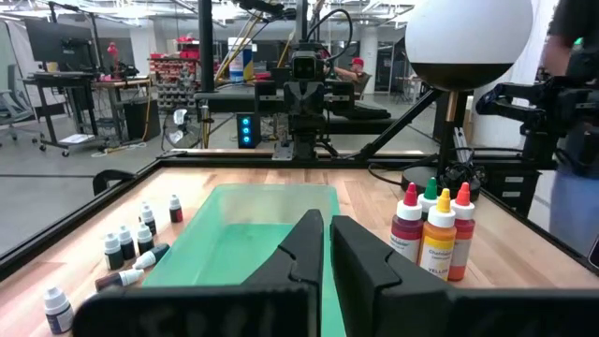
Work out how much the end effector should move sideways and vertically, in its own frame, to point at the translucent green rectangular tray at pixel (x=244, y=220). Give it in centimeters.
left by 11.1, down by 20.3
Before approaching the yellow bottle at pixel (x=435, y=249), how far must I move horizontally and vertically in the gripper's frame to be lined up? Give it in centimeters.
right by 14.2, down by 14.6
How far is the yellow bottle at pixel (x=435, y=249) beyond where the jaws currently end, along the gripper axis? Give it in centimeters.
19.8
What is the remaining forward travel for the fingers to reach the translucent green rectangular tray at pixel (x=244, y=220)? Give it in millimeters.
367
